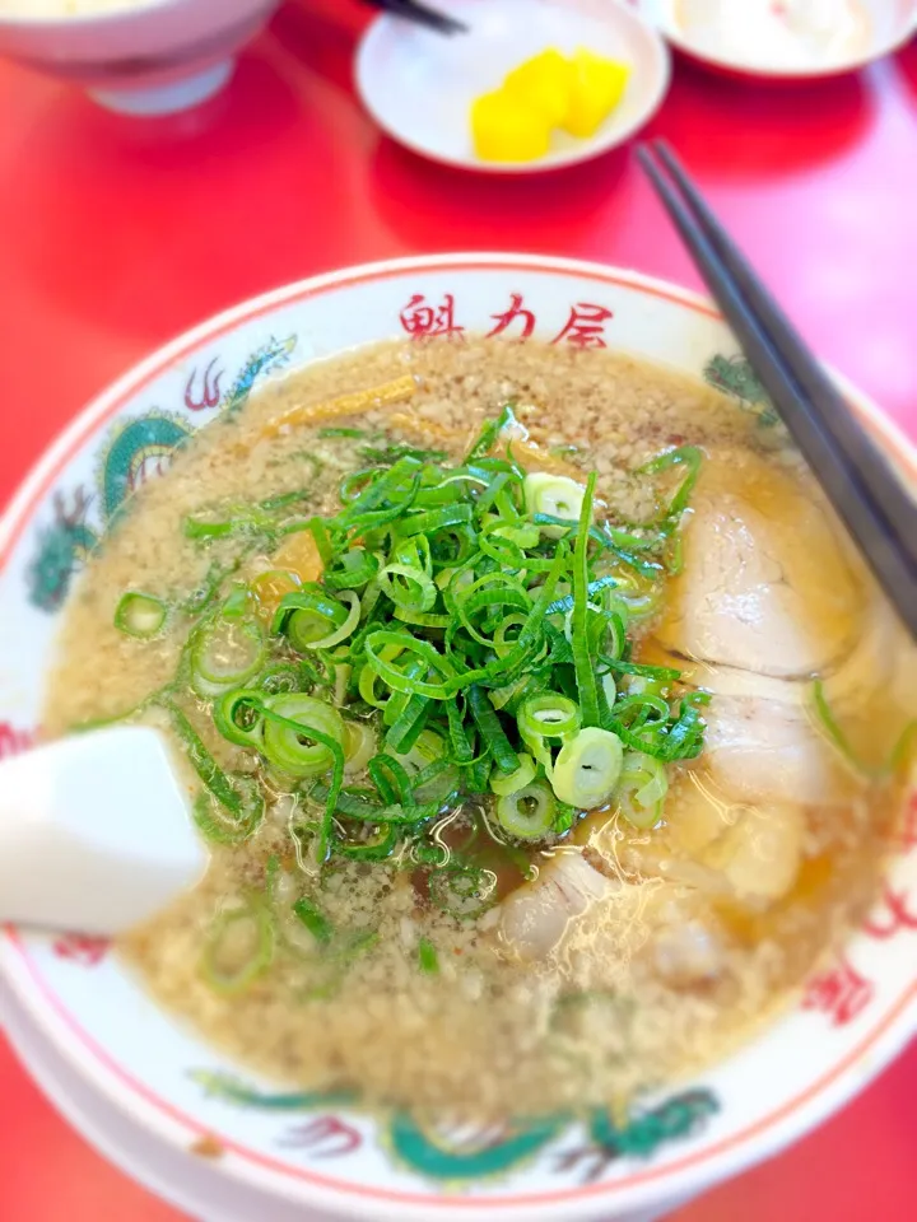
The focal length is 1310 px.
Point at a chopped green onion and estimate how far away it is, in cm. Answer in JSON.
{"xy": [238, 950], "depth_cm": 25.8}
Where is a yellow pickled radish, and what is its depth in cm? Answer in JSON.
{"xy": [594, 91], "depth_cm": 41.2}
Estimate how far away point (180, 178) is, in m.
0.440
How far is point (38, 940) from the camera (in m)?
0.238
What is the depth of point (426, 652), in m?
0.270
